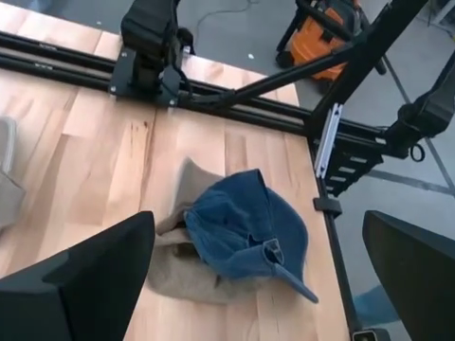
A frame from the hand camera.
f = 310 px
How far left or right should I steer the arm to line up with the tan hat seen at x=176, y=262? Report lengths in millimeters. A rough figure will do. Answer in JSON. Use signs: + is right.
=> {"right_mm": -88}
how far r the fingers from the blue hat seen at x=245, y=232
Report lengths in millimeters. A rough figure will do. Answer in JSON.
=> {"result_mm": 356}
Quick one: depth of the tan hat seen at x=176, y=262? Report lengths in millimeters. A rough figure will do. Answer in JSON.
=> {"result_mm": 413}
